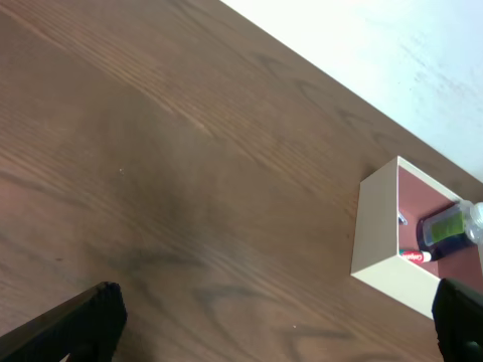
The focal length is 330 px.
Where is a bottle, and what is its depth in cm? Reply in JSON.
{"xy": [451, 230], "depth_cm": 52.9}
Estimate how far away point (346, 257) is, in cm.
49.0
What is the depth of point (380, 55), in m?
0.673
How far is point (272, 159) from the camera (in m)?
0.516
